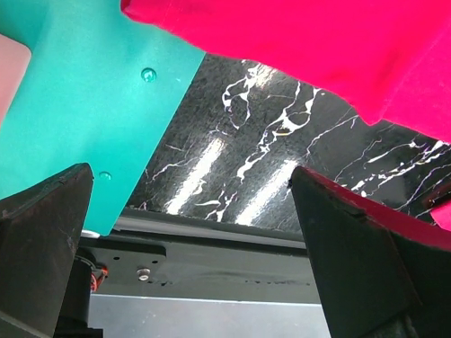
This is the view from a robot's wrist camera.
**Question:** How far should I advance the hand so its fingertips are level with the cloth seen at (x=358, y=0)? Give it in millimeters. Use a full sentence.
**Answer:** The forward offset of the cloth seen at (x=358, y=0) from the gripper's fingertips along the gripper's axis is 100 millimeters.

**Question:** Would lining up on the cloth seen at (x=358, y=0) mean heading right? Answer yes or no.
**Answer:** yes

